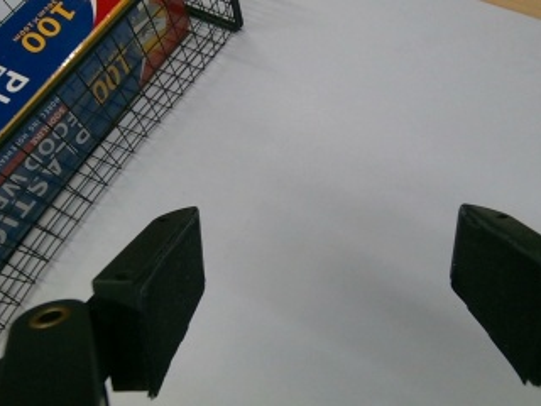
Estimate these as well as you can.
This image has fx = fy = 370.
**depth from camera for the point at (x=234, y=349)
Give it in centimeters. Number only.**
19.2

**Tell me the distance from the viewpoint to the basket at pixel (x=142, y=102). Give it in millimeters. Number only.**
260

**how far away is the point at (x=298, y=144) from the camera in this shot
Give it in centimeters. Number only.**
23.4

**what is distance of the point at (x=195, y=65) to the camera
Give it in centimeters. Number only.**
27.0

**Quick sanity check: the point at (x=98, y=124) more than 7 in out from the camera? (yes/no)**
yes

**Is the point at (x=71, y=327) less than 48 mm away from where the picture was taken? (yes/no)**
no

